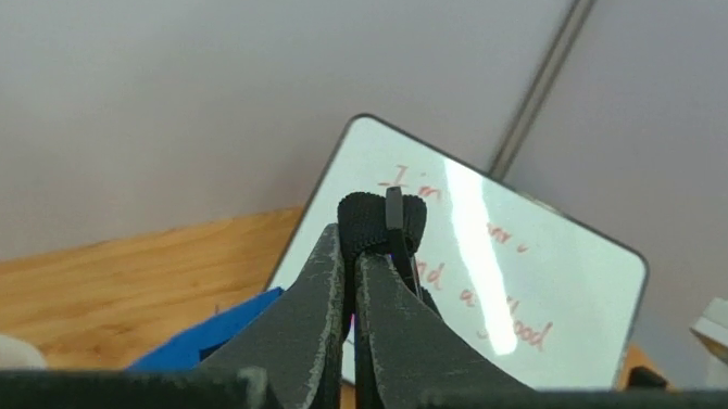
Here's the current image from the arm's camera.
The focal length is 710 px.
### From where the camera stands, is the spot at column 711, row 96 or the spot at column 122, row 109 closer? Reply in plain English.
Measured from the camera, the closer of the spot at column 711, row 96 and the spot at column 122, row 109 is the spot at column 122, row 109.

### Which is nearer to the camera, would you say: the spot at column 33, row 390 or the spot at column 527, row 7? Reply in plain English.
Of the spot at column 33, row 390 and the spot at column 527, row 7, the lower depth value goes to the spot at column 33, row 390.

### Estimate depth: the spot at column 358, row 279. No need to be exact. Reply in plain English.
The camera is separated from the spot at column 358, row 279 by 11cm.

### delta depth the spot at column 431, row 110 vs the spot at column 227, row 98? No need to be exact. Reply in plain English.
Subtracting the depth of the spot at column 227, row 98 from that of the spot at column 431, row 110 gives 22cm.

### Please compute the straight-line distance between the spot at column 33, row 390 and the spot at column 358, row 279. No need to be exact. Reply in plain English.
The actual distance between the spot at column 33, row 390 and the spot at column 358, row 279 is close to 8cm.

